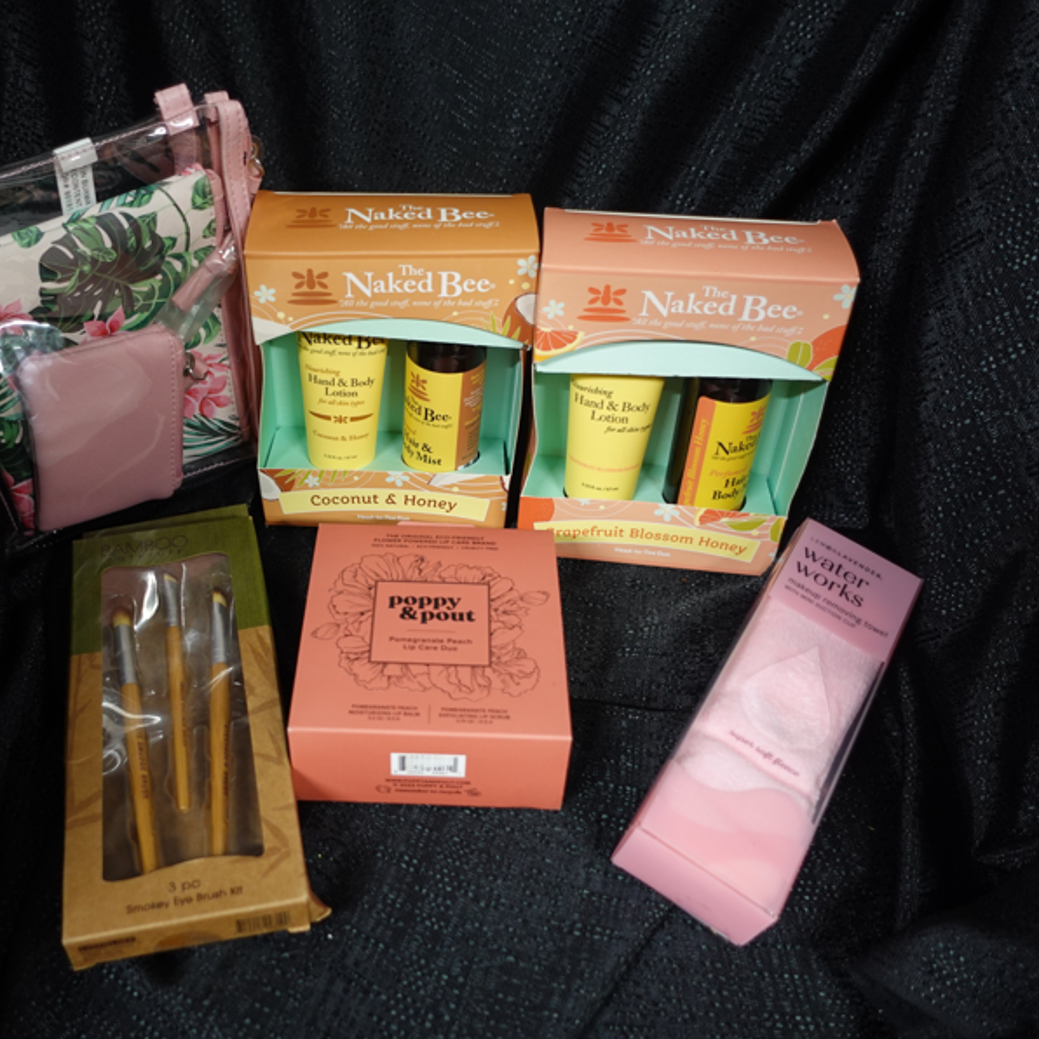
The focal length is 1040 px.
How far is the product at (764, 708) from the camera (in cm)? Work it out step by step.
Edges: (881, 556), (681, 908)
Actual size ≈ 17.0 cm
Apparent size = √((881 − 681)² + (908 − 556)²) = 405 px
Distance from the camera = focal length × actual size / apparent size = 1040 × 17.0 / 405 = 43.7 cm
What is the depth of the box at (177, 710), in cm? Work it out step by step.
Edges: (120, 527), (198, 945)
Actual size ≈ 18.3 cm
Apparent size = √((198 − 120)² + (945 − 527)²) = 425 px
Distance from the camera = focal length × actual size / apparent size = 1040 × 18.3 / 425 = 44.8 cm
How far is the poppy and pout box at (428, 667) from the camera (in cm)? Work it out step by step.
Edges: (428, 528), (428, 804)
Actual size ≈ 12.2 cm
Apparent size = 804 − 528 = 276 px
Distance from the camera = focal length × actual size / apparent size = 1040 × 12.2 / 276 = 46.0 cm
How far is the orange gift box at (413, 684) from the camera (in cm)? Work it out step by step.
Edges: (429, 528), (429, 804)
Actual size ≈ 12.2 cm
Apparent size = 804 − 528 = 276 px
Distance from the camera = focal length × actual size / apparent size = 1040 × 12.2 / 276 = 46.0 cm
